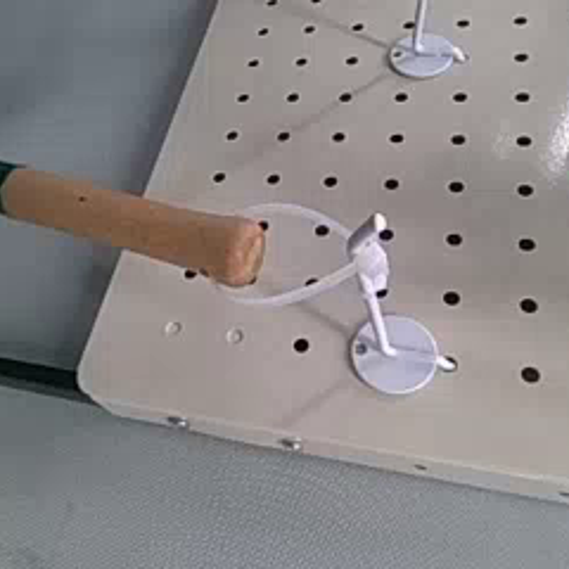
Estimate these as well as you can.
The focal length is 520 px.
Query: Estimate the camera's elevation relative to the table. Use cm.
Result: ~23 cm
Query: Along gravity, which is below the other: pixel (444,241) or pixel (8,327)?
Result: pixel (8,327)
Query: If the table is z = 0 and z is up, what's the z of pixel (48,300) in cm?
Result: ~0 cm
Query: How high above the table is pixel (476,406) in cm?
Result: ~3 cm
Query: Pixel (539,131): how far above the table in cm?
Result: ~3 cm
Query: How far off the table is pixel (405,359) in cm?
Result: ~3 cm
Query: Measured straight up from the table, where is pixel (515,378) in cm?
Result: ~3 cm
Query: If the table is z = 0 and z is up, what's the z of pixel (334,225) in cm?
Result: ~3 cm
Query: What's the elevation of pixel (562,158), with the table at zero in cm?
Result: ~3 cm
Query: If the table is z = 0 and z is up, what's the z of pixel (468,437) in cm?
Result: ~3 cm
